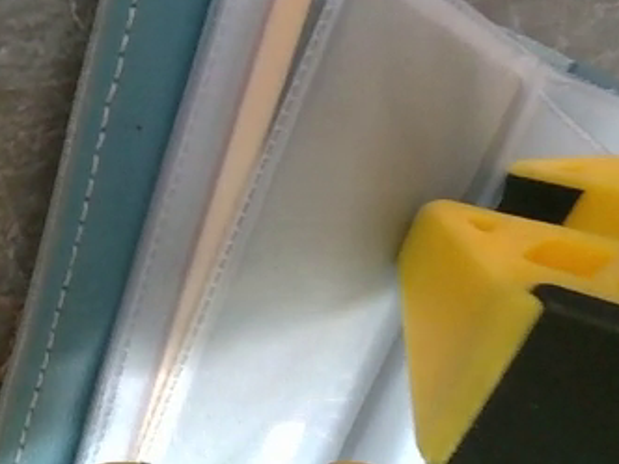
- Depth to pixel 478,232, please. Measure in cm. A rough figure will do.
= 11
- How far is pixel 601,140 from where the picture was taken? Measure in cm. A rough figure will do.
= 16
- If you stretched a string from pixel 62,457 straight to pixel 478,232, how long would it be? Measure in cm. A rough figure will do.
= 7
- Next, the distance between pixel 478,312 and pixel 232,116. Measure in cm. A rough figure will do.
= 4
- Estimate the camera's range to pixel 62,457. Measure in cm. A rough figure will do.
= 10
